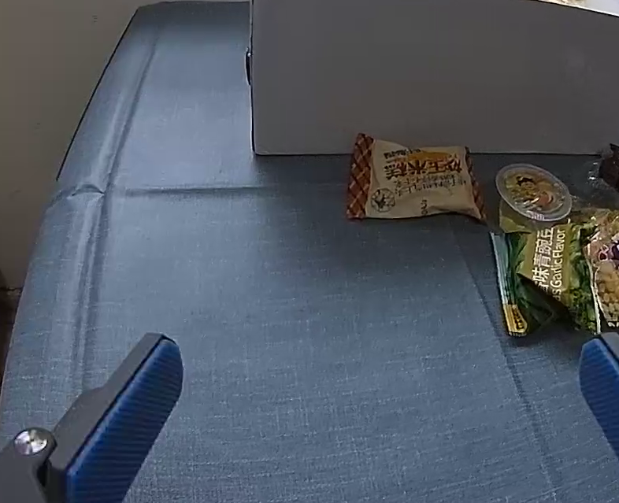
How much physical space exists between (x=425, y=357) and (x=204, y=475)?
4.52 inches

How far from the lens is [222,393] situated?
208 mm

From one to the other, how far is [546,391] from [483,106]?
181 mm

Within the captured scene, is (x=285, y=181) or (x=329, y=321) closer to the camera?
(x=329, y=321)

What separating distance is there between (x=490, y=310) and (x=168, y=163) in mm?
213

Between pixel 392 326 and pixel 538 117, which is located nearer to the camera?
pixel 392 326

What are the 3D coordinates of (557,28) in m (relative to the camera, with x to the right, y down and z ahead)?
(0.146, -0.132, 0.239)

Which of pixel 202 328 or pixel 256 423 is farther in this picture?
pixel 202 328

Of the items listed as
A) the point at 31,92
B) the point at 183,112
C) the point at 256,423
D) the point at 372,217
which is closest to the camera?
the point at 256,423

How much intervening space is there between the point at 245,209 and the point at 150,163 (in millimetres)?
77

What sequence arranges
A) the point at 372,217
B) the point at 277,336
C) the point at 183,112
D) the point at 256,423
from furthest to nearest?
1. the point at 183,112
2. the point at 372,217
3. the point at 277,336
4. the point at 256,423

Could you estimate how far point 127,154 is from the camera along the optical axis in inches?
11.94

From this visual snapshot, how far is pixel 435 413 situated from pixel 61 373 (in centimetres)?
17.5

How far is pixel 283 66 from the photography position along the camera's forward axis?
0.256m

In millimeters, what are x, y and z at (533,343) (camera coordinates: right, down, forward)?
(113, 50, 226)

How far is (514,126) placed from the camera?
301mm

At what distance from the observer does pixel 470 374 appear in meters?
0.216

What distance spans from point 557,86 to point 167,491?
1.047 ft

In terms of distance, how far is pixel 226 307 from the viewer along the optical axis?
0.236 meters

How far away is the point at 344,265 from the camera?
25.5 cm

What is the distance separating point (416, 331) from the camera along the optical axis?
0.758 feet

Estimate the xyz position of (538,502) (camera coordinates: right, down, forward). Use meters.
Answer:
(0.094, 0.113, 0.174)

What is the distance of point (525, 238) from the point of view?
0.239 meters
